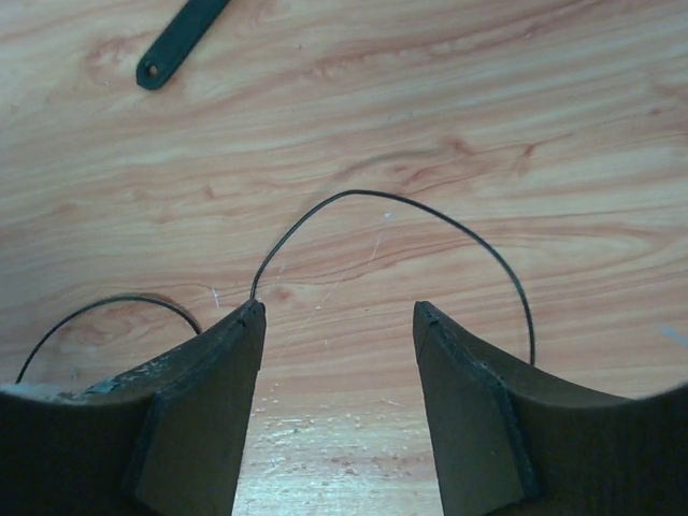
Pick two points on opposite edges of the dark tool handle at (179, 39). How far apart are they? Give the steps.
Physical size ≈ 2.2 cm
Edges: (165, 28), (192, 49)
Size in pixels = sqrt((192 - 165)^2 + (49 - 28)^2) = 34 px
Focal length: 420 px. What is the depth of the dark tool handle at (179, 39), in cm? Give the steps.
Distance from the camera = focal length * physical size / size in pixels = 420 * 2.2 / 34 = 27.2 cm
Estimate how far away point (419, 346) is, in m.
0.14
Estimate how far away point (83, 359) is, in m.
0.30
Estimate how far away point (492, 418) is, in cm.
7.1
